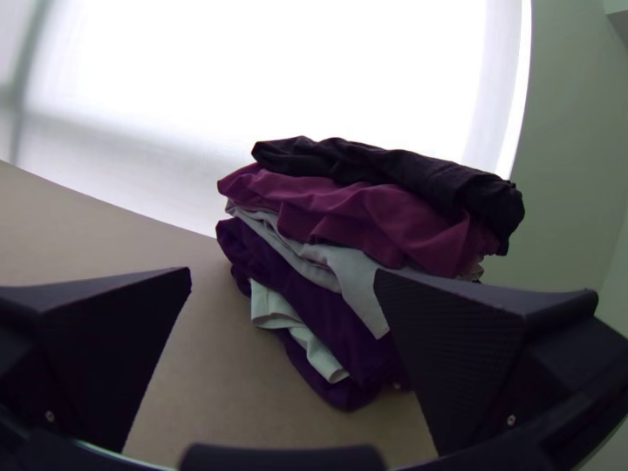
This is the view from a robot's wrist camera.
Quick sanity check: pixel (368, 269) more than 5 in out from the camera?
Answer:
yes
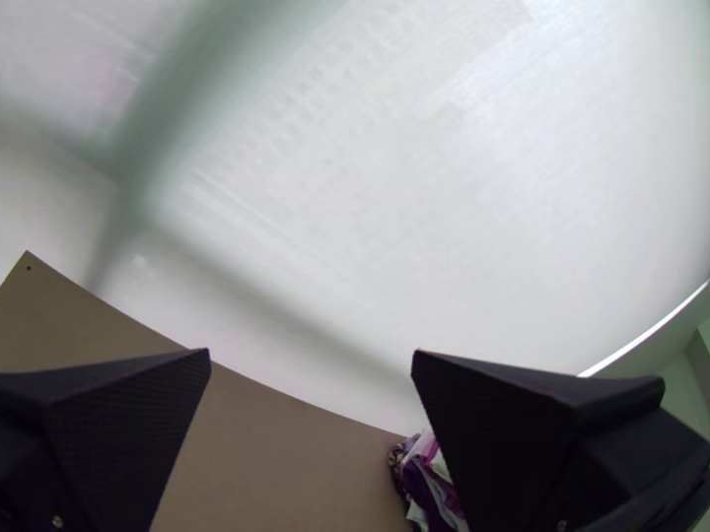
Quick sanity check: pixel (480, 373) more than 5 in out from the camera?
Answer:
no
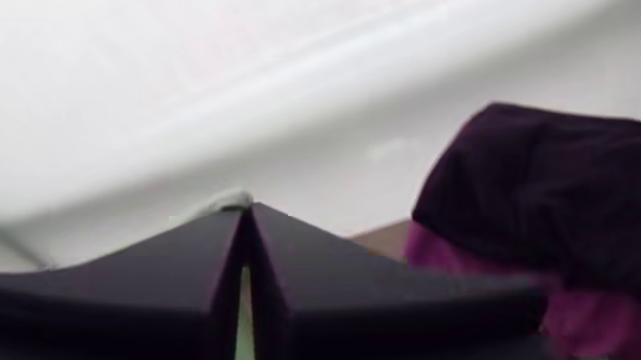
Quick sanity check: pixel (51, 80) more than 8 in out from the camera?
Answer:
yes
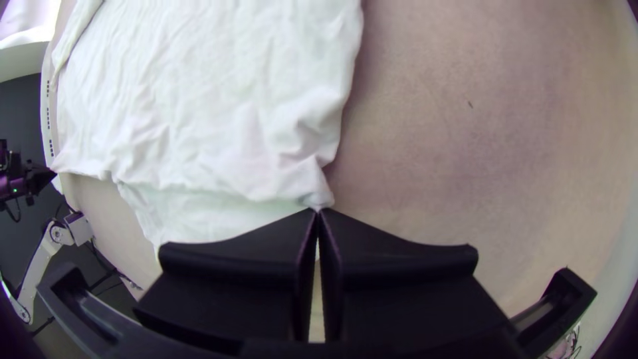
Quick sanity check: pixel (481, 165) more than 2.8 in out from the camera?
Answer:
yes
